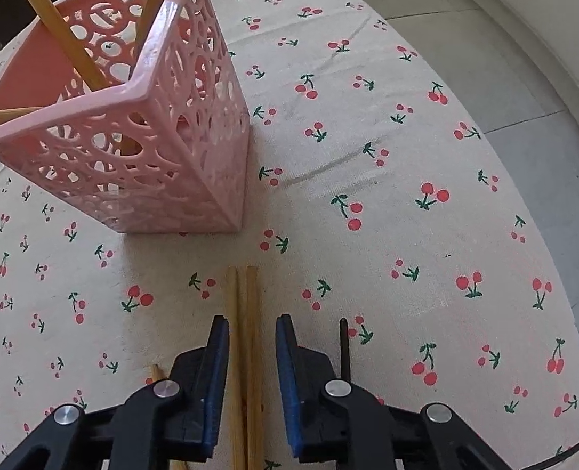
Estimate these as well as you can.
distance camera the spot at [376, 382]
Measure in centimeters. Depth: 12.5 cm.
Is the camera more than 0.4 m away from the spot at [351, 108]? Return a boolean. false
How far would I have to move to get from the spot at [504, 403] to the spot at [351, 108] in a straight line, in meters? approx 0.166 m
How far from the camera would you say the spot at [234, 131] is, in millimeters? Approximately 138 mm.
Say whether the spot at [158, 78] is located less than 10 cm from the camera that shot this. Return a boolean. true
